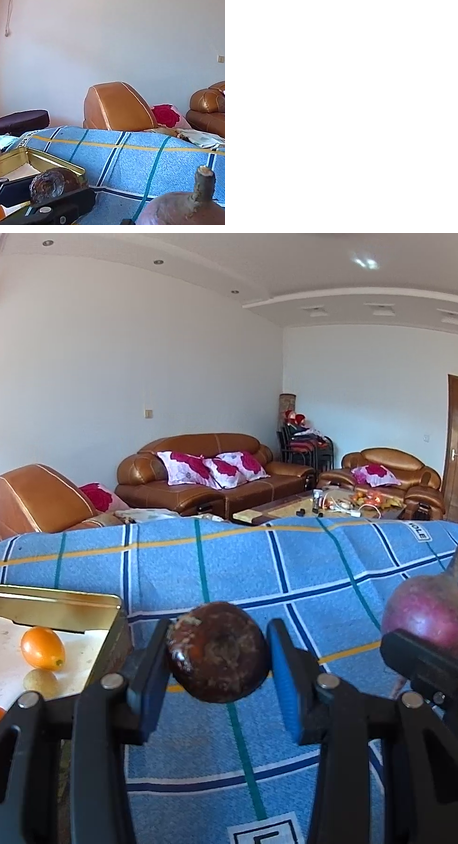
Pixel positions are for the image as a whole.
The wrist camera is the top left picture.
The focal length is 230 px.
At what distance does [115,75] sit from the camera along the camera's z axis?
2.54 metres

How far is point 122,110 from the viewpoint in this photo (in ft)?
4.31

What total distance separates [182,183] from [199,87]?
258.8cm

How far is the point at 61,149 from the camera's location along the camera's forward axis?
0.42 meters

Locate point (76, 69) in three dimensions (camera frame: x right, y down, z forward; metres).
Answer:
(-0.413, -0.471, 2.490)

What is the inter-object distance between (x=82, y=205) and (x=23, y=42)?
258.0cm

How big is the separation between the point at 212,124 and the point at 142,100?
1025mm

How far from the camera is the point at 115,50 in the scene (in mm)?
2499

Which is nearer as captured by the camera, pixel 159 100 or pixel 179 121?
pixel 179 121

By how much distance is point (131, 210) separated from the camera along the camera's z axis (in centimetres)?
27.3

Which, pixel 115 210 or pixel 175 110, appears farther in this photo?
pixel 175 110

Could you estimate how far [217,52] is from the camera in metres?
2.60

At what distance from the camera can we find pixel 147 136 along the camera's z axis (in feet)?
1.20

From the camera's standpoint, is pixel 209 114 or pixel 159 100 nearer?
pixel 209 114

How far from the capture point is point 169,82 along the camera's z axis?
2.62 metres

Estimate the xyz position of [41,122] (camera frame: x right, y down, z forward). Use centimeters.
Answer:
(-65.5, 6.6, 204.0)

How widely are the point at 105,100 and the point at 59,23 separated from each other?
1.47 m
